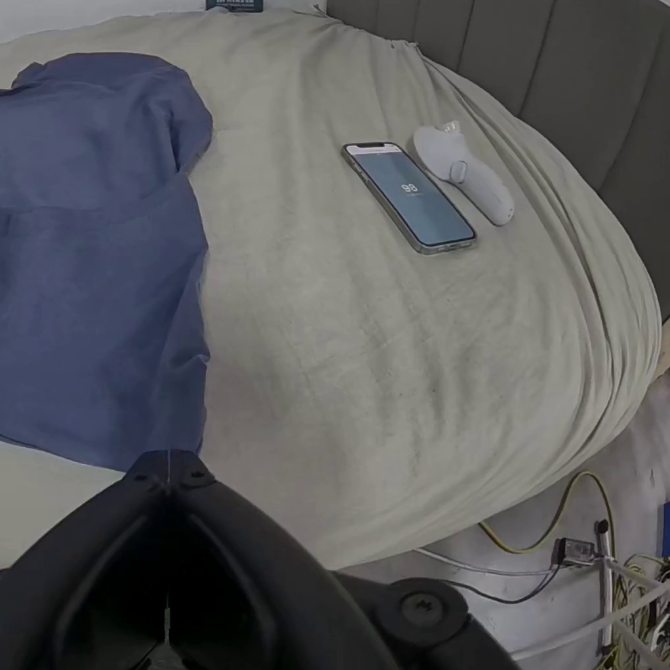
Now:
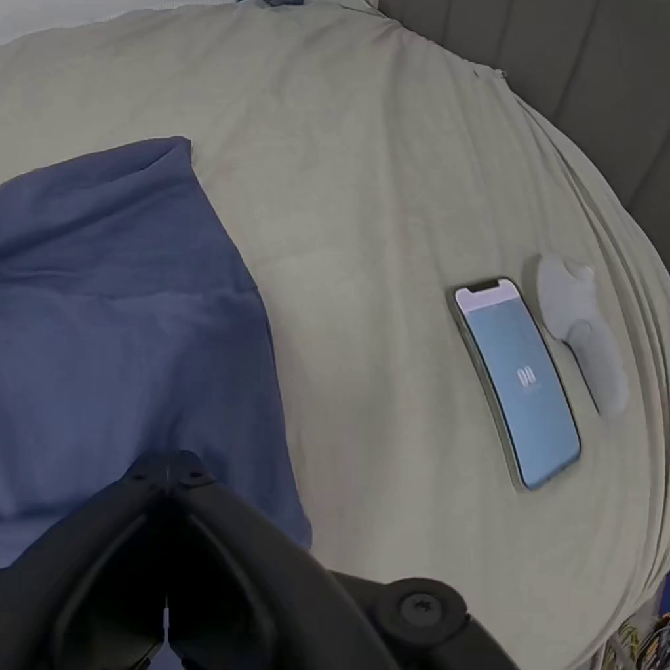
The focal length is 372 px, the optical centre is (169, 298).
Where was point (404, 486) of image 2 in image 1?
[307, 228]
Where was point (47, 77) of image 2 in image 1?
[55, 56]
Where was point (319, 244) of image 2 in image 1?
[244, 123]
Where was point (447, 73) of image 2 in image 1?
[365, 46]
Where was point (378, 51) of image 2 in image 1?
[313, 35]
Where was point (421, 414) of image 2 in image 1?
[316, 196]
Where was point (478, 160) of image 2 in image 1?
[376, 90]
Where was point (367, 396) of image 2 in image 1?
[274, 185]
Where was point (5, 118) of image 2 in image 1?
hidden
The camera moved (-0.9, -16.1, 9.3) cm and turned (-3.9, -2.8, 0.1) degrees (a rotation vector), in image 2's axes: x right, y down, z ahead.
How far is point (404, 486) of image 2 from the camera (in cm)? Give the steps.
In image 1: (307, 228)
Lens distortion: too large to triangulate
Estimated depth ≈ 14.8 cm
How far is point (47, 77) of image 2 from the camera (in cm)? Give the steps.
In image 1: (55, 56)
Lens distortion: too large to triangulate
Estimated depth ≈ 44.5 cm
